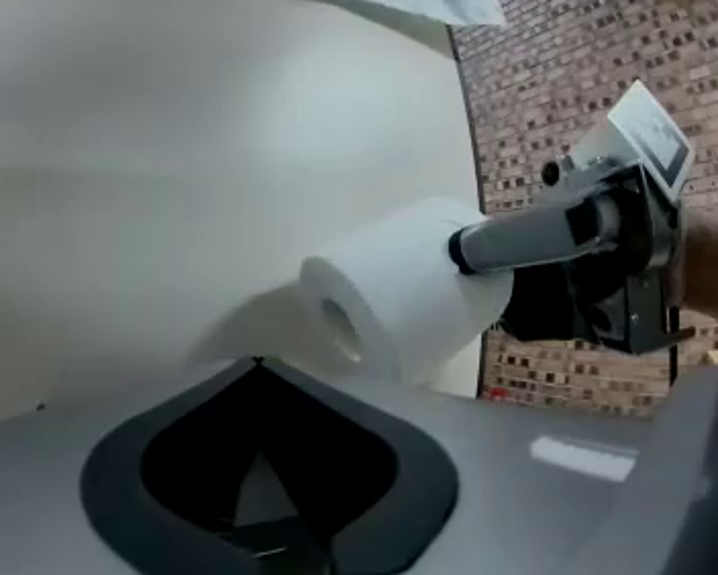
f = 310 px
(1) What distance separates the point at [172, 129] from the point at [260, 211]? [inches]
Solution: 3.5 in
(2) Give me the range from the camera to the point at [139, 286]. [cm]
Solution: 16.5 cm
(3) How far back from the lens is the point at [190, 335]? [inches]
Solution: 7.4 in
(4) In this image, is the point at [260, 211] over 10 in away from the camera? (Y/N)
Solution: N
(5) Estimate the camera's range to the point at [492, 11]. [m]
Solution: 0.304 m
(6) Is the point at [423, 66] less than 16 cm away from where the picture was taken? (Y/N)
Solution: N
